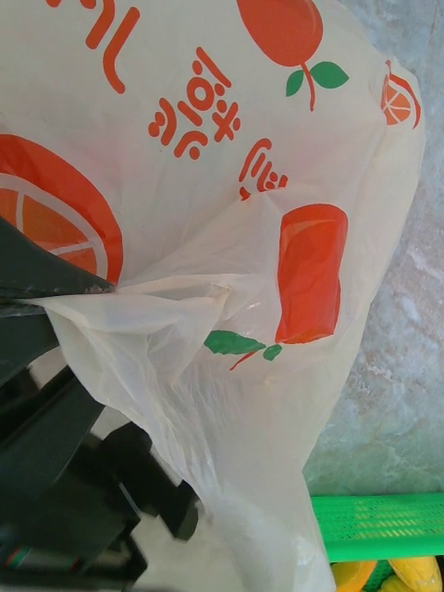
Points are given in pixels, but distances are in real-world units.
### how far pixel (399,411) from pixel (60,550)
0.367 meters

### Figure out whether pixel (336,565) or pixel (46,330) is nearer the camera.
Pixel (46,330)

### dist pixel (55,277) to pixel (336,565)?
0.469 meters

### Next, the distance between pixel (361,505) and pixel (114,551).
0.311 meters

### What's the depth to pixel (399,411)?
0.385 meters

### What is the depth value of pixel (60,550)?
0.112 meters

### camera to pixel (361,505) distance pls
0.367 meters

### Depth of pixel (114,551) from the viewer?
0.145 meters

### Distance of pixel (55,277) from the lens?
0.065 meters

